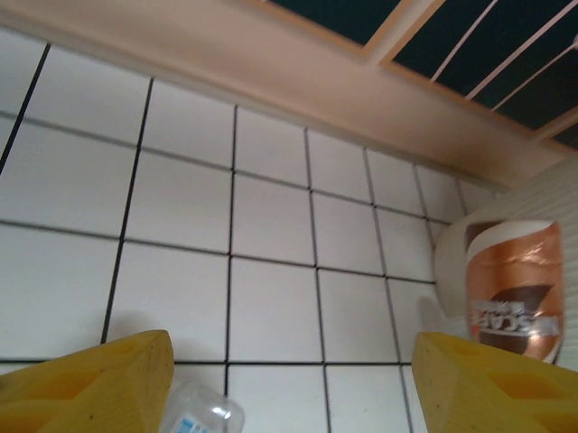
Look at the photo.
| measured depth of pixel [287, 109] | 48.4 centimetres |
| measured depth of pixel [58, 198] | 30.0 centimetres |
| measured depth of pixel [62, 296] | 27.2 centimetres |
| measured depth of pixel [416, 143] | 58.9 centimetres |
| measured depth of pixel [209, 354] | 30.5 centimetres |
